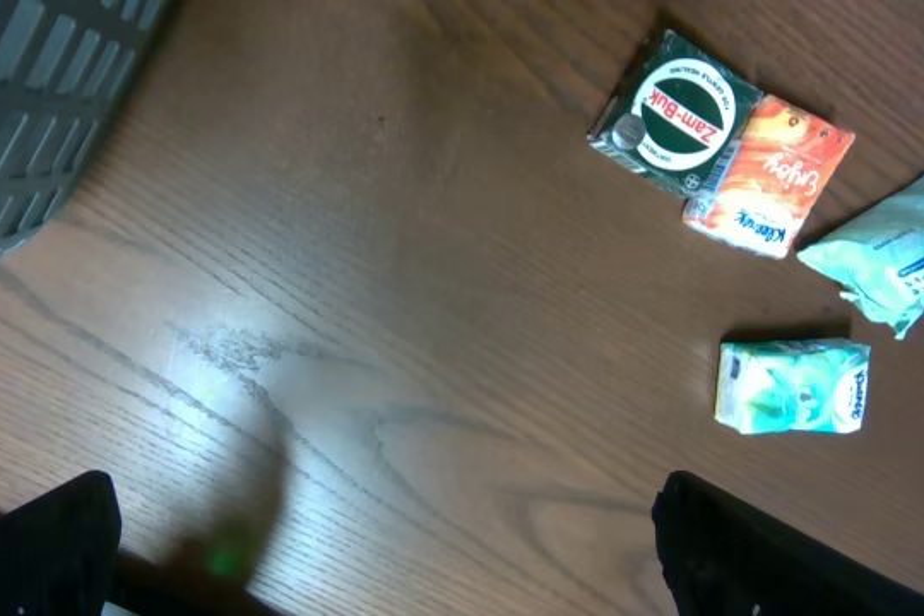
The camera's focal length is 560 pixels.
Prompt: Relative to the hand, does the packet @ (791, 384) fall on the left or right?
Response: Right

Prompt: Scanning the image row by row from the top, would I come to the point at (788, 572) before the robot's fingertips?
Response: No

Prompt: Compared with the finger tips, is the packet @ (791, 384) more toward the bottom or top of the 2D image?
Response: Top

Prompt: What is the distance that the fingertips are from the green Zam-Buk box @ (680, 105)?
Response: 284mm

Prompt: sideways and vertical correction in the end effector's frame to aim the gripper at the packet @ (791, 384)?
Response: Right by 237mm, down by 107mm

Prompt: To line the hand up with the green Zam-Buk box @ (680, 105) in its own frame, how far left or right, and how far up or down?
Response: Right by 155mm, up by 41mm

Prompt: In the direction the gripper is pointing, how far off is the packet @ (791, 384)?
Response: 197mm

